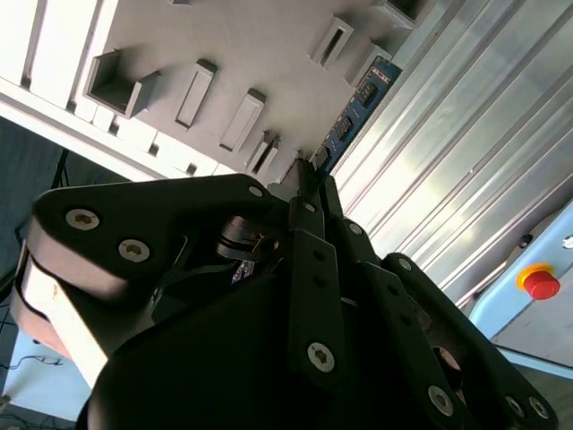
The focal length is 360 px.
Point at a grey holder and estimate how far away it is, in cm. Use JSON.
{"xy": [124, 96], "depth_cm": 29.3}
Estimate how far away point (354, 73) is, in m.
0.28
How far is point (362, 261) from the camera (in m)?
0.11
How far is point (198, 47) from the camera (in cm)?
28.7
